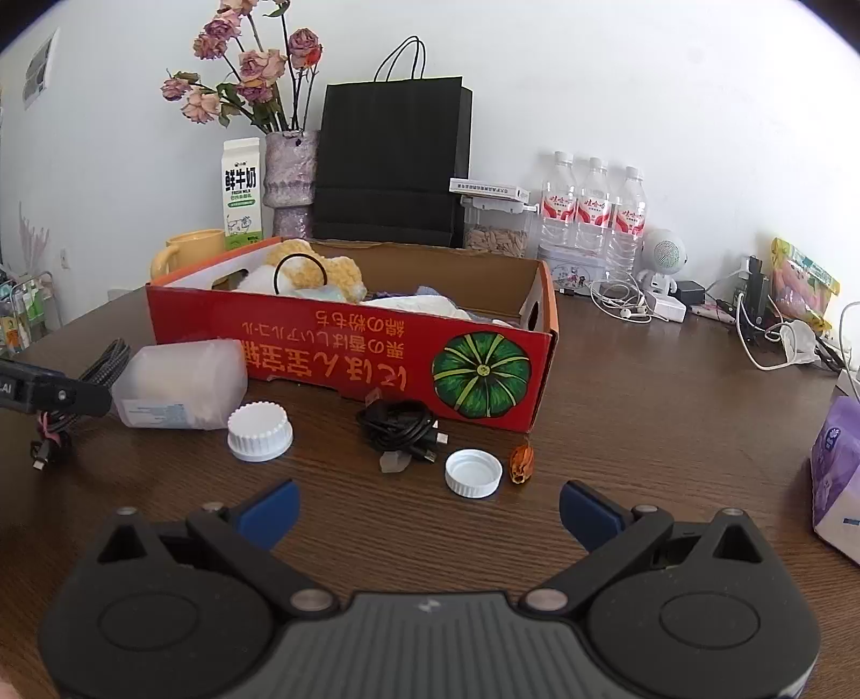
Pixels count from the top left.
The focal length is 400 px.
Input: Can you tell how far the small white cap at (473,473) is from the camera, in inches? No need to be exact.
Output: 8 in
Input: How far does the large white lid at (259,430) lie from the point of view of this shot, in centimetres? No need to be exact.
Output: 21 cm
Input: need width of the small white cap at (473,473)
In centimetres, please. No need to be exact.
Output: 3 cm
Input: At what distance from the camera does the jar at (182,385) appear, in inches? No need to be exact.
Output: 8 in
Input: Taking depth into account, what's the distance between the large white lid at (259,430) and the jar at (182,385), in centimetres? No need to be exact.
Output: 6 cm
